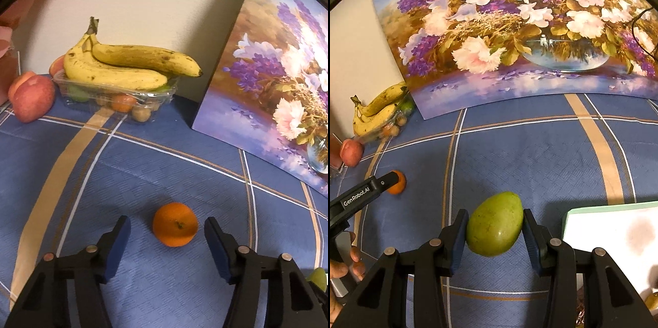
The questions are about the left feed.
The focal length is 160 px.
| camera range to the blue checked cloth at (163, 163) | 18.0 centimeters |
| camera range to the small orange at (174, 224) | 11.4 centimeters |
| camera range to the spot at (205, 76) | 25.2 centimeters |
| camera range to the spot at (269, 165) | 24.1 centimeters |
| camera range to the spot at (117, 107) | 21.0 centimeters |
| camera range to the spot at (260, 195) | 19.1 centimeters |
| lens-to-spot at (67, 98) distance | 20.1 centimeters |
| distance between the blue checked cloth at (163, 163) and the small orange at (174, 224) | 8.2 centimeters |
